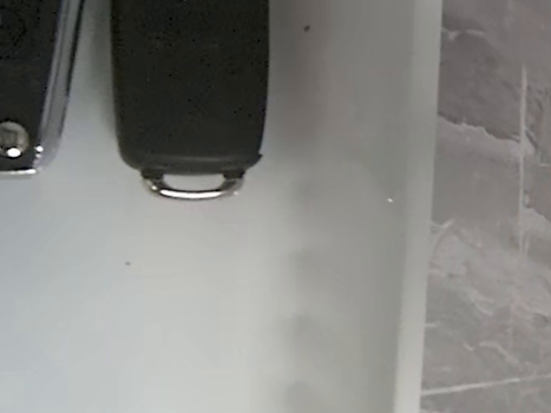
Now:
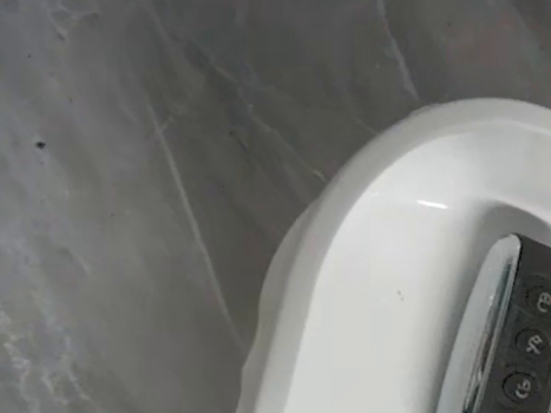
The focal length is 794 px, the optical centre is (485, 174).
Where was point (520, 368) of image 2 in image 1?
out of view
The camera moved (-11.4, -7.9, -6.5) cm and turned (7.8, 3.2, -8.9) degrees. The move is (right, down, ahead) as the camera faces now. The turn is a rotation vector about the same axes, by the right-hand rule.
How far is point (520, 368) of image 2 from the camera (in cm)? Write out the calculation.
Match in image 1: out of view, so can't triangulate
Depth ≈ 22.2 cm
